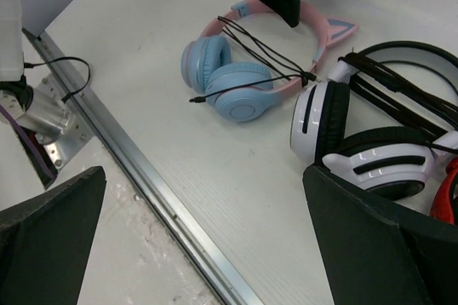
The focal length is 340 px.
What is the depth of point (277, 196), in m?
0.411
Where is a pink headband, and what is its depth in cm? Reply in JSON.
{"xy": [331, 30], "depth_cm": 43.9}
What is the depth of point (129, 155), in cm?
51.9
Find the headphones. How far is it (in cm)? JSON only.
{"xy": [387, 161], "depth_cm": 29.3}
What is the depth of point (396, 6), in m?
0.444
